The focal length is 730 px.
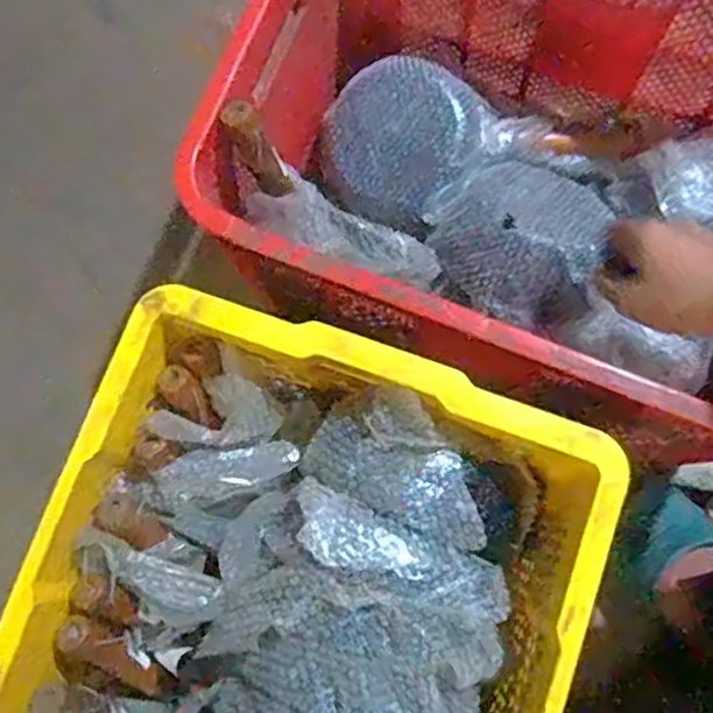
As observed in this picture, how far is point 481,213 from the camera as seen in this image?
0.677m

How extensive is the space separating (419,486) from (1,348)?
3.063 feet

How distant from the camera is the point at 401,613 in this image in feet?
1.533

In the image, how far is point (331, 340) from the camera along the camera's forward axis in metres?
0.495

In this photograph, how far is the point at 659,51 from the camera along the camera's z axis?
2.274 ft

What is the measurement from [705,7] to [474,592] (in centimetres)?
52.7

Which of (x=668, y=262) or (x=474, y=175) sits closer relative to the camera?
(x=668, y=262)

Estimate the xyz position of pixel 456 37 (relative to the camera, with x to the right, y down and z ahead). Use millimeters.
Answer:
(105, -337, 774)

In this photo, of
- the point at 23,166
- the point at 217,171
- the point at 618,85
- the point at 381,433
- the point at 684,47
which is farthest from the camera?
the point at 23,166

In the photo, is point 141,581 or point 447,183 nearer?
point 141,581

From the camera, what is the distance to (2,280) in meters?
1.159

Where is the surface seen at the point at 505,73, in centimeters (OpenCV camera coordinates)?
(16.1, -30.7, 79.4)

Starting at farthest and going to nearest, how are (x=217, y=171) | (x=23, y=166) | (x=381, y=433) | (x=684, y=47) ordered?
1. (x=23, y=166)
2. (x=684, y=47)
3. (x=217, y=171)
4. (x=381, y=433)

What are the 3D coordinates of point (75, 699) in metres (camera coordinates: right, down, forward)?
(-0.204, 0.248, 0.529)

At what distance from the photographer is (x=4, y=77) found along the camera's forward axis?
43.70 inches

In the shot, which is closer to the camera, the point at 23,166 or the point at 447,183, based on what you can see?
the point at 447,183

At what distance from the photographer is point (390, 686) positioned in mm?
460

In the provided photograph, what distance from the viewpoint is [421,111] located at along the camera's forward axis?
71.3 centimetres

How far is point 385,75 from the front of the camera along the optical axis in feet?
2.392

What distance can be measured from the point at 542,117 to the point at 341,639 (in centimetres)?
57.1

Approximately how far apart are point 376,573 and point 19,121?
39.21 inches

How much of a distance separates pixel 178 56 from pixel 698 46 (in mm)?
828

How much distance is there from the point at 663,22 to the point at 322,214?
35.6cm
